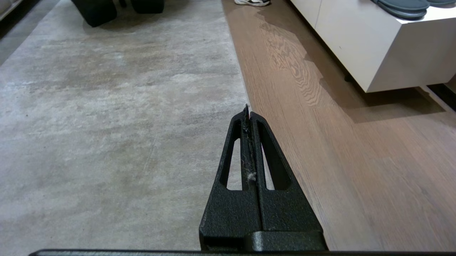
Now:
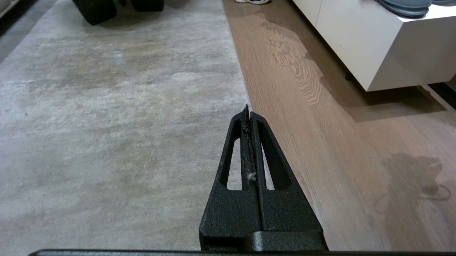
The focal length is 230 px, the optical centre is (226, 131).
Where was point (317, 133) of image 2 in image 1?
[317, 134]
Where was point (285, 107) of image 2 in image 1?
[285, 108]
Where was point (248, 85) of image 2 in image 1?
[247, 87]
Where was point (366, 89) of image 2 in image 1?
[365, 90]
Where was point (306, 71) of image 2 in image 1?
[306, 73]
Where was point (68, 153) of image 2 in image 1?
[68, 154]
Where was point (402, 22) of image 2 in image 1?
[400, 24]
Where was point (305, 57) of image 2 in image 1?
[305, 58]
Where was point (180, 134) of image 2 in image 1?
[180, 135]
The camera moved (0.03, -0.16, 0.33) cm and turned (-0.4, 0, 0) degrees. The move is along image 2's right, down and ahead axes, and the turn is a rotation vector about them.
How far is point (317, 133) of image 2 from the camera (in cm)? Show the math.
In image 1: (317, 134)
Lens distortion: small
Corrected for the turn = (317, 134) rotated by (0.4, 0, 0) degrees = (317, 132)
Parallax in y = 132 - 133 = -1 px, too small to triangulate
Depth by eye ≈ 95.0 cm
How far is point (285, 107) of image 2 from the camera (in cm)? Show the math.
In image 1: (285, 108)
Lens distortion: small
Corrected for the turn = (285, 108) rotated by (0.4, 0, 0) degrees = (285, 106)
Parallax in y = 106 - 107 = -1 px, too small to triangulate
Depth by eye ≈ 105.6 cm
